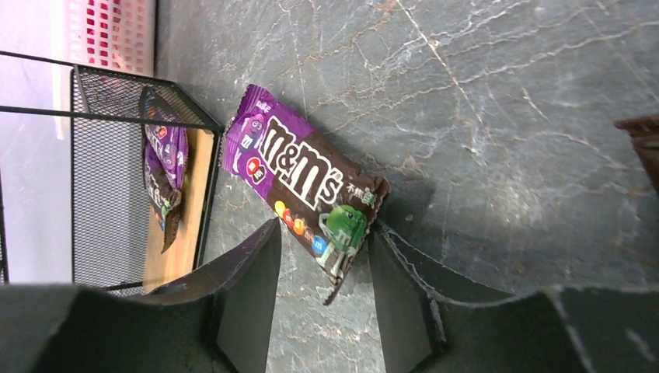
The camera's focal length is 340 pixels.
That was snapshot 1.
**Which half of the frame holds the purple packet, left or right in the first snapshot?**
Left.

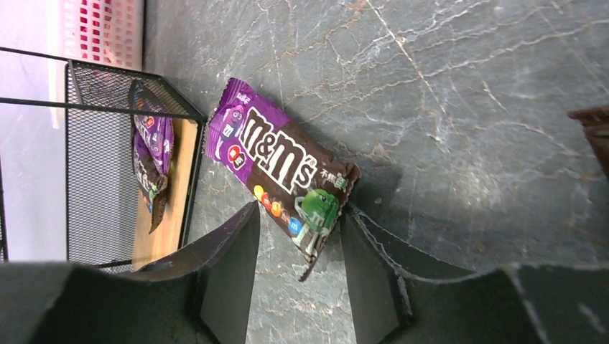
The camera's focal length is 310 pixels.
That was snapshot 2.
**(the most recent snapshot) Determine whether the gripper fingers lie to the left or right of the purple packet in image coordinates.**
Right.

